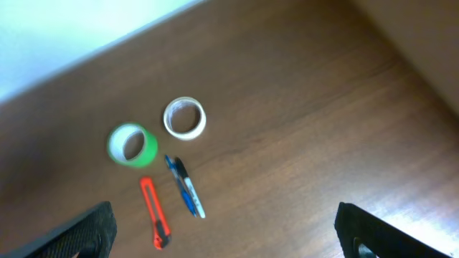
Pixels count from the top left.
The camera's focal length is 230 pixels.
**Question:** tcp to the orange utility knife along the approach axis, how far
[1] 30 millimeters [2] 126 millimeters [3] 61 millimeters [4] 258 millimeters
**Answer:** 4

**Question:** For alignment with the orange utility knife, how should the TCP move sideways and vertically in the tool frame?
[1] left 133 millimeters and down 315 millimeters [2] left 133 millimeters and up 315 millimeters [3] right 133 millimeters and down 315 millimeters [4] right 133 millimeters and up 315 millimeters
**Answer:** 1

